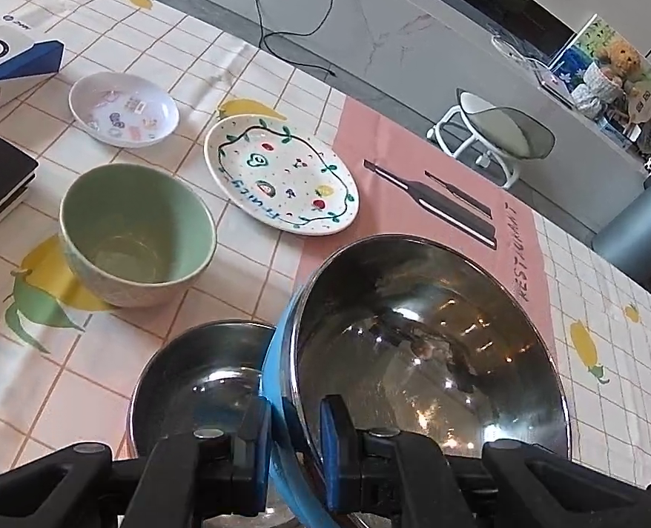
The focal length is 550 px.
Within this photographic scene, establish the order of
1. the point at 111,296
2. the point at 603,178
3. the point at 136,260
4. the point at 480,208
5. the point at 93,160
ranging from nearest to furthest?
the point at 111,296 → the point at 136,260 → the point at 93,160 → the point at 480,208 → the point at 603,178

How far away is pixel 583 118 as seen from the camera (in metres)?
1.60

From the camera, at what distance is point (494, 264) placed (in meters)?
0.57

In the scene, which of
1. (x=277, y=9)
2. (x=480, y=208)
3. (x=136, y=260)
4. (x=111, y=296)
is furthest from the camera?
(x=277, y=9)

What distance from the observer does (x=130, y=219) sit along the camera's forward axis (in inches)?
13.44

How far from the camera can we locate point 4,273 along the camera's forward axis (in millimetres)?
296

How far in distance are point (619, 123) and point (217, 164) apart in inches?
66.45

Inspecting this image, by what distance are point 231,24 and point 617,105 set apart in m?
1.27

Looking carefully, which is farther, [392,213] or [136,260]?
[392,213]

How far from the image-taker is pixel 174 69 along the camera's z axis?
504 millimetres

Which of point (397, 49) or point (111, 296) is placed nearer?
point (111, 296)

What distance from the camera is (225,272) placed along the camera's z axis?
38.4cm

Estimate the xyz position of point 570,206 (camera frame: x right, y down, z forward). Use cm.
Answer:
(84.1, -19.8, 176.3)

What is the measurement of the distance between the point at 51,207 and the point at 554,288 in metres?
0.53

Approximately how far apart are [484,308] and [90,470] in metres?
0.16

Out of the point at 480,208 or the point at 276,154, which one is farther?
the point at 480,208

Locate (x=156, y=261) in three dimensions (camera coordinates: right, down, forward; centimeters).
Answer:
(-11.0, -0.2, 34.9)

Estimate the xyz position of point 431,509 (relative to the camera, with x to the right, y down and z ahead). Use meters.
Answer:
(0.016, 0.036, 0.075)

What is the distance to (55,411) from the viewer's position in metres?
0.26

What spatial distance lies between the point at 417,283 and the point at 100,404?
7.42 inches

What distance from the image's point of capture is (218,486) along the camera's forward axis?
9.4cm

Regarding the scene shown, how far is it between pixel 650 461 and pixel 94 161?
0.62 meters

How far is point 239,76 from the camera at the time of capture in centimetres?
55.2
